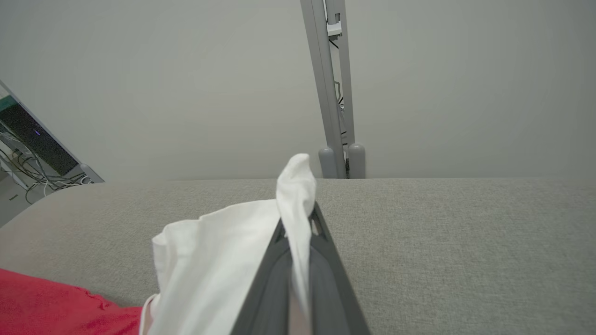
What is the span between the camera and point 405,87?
0.389 m

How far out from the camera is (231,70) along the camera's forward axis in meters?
0.440

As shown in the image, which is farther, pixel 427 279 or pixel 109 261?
pixel 109 261

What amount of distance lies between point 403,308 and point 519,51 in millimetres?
391

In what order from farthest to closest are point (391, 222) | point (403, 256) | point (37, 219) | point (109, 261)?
1. point (37, 219)
2. point (109, 261)
3. point (391, 222)
4. point (403, 256)

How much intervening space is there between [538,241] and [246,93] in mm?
459

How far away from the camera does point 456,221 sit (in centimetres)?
21.4

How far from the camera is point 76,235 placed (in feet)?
1.109

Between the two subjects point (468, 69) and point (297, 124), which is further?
point (297, 124)

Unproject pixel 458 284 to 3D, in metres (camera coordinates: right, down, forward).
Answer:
(0.122, 0.089, 0.166)

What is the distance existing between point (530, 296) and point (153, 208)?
43.4cm

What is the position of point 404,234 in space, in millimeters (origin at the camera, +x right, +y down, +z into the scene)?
(101, 64, 215)

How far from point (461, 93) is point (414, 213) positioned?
259 millimetres

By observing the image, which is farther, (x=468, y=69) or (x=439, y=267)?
(x=468, y=69)

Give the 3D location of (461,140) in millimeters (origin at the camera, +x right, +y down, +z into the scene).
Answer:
(301, -50, 426)

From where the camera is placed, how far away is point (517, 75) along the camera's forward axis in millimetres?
343

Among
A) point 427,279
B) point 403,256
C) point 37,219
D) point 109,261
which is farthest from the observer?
point 37,219

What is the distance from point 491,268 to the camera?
0.560 ft

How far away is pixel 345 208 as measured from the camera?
26.1cm

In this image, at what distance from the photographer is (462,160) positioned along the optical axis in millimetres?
453

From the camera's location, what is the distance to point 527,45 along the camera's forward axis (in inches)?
12.46

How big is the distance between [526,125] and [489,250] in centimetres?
33.1

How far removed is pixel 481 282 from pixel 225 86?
0.476 meters
